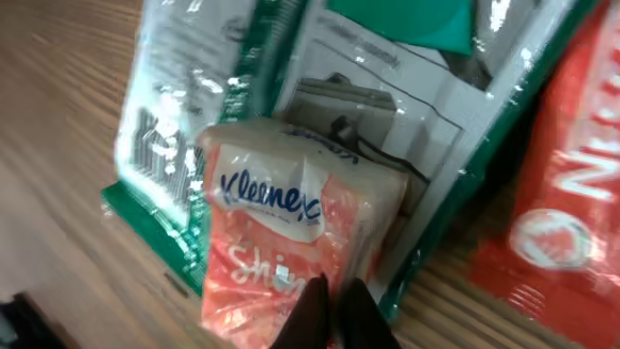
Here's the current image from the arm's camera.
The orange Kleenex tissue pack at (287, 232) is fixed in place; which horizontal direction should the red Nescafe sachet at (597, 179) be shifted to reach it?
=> left
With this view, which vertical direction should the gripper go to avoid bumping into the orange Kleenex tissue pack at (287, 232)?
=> down
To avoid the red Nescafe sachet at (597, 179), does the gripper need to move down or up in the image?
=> down
